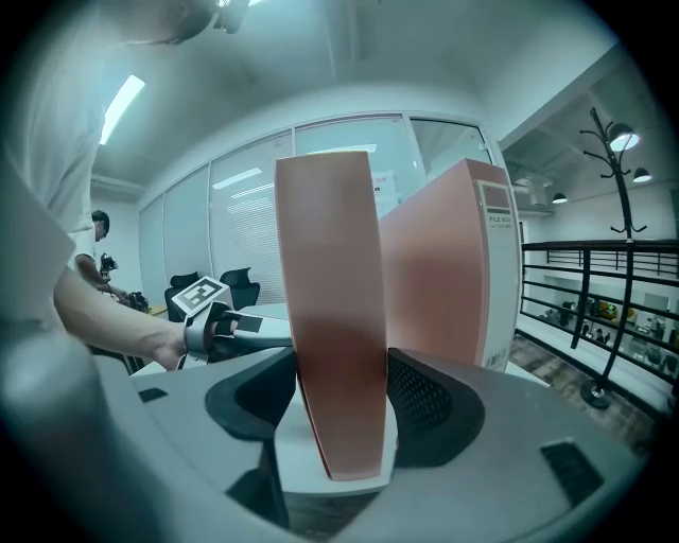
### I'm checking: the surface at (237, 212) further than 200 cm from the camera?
nope

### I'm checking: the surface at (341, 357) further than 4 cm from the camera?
yep

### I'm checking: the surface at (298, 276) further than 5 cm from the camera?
yep

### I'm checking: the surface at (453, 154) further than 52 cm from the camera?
yep

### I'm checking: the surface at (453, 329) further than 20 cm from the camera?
nope

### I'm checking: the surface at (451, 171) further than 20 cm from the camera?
nope

